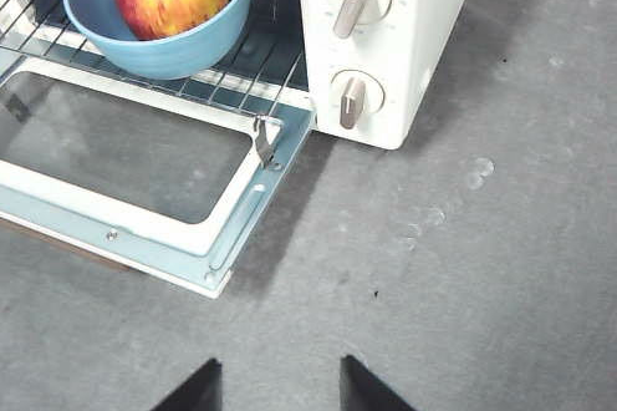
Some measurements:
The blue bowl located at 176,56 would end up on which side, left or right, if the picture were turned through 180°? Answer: right
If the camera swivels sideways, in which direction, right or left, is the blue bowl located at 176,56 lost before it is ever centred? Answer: right
